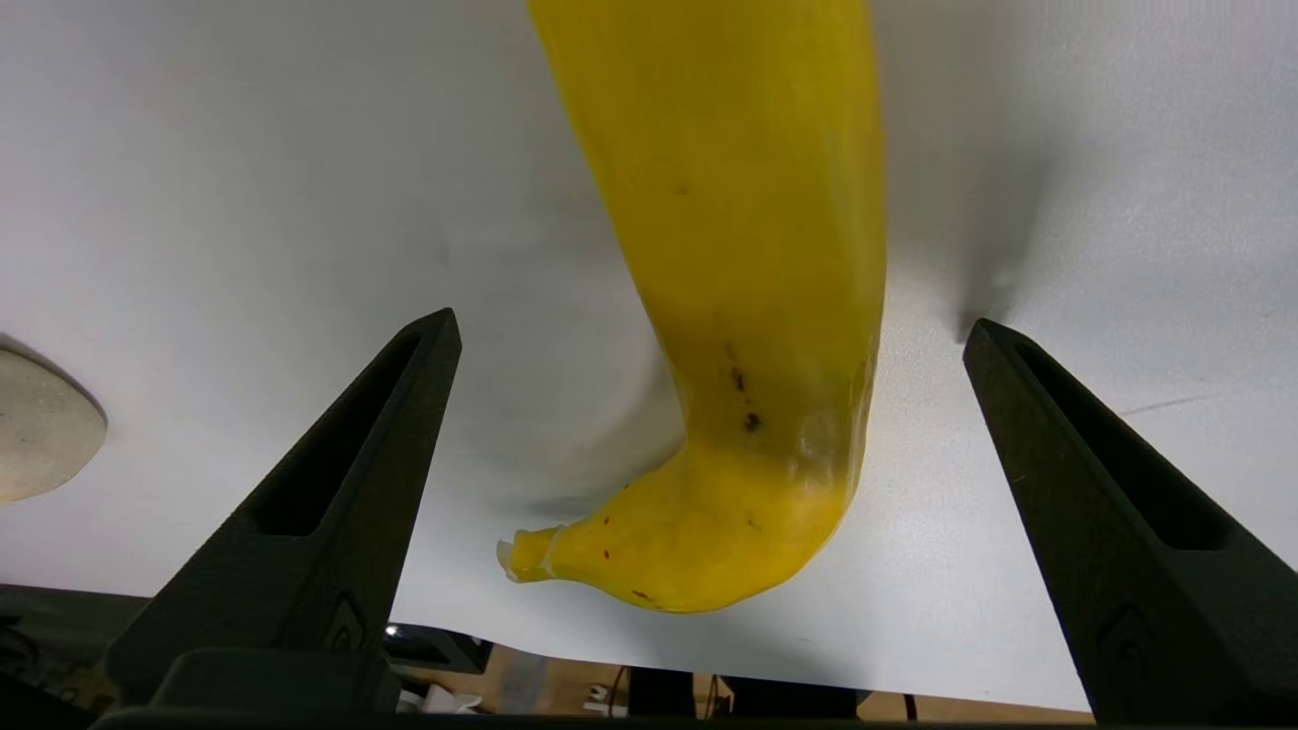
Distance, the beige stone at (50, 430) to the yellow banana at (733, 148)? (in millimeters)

221 millimeters

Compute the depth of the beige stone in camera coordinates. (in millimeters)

189 millimeters

